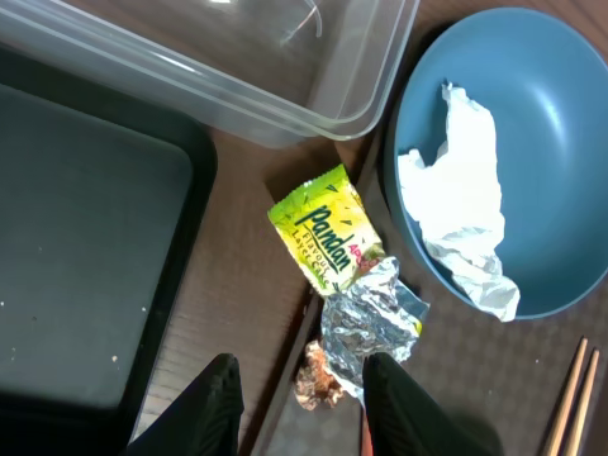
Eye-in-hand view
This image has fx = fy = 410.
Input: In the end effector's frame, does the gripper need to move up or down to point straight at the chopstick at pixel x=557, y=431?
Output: Down
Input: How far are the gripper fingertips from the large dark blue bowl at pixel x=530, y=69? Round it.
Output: About 31 cm
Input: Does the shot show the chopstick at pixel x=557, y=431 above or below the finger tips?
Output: Below
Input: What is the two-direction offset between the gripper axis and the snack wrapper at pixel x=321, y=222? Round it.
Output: Right: 1 cm and down: 3 cm
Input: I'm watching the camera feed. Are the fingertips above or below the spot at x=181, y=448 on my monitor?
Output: Above
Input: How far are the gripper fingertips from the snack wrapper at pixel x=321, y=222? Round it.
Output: About 16 cm
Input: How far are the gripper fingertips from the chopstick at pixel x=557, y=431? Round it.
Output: About 34 cm
